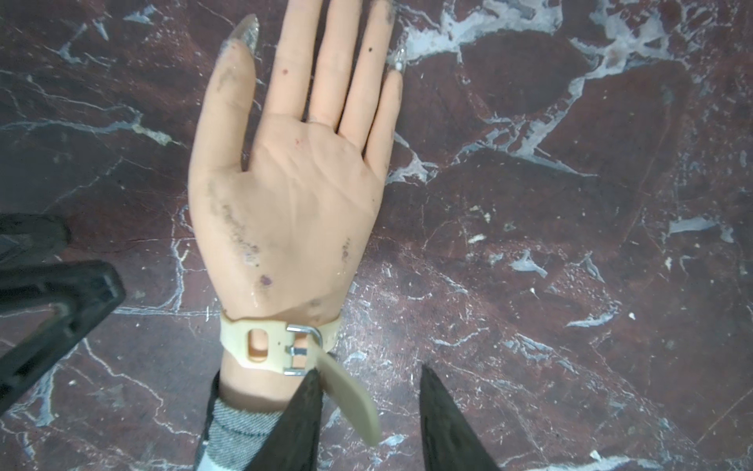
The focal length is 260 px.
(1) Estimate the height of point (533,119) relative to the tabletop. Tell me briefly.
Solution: Its height is 0.000 m.
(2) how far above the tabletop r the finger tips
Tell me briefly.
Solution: I'd estimate 0.073 m.
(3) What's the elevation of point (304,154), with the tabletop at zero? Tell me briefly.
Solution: Its height is 0.031 m.
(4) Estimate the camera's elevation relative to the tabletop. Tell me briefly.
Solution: The camera is at 0.160 m.
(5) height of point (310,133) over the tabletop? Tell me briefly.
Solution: It's 0.028 m up.
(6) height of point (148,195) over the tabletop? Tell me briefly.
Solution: Its height is 0.000 m.
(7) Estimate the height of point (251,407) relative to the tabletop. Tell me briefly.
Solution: It's 0.051 m up.
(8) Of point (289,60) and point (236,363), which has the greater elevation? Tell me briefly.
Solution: Point (236,363) is higher.
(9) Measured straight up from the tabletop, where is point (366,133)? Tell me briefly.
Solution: It's 0.016 m up.
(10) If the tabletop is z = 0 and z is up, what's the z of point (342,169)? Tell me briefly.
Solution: It's 0.027 m up.
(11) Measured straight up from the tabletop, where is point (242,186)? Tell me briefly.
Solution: Its height is 0.045 m.
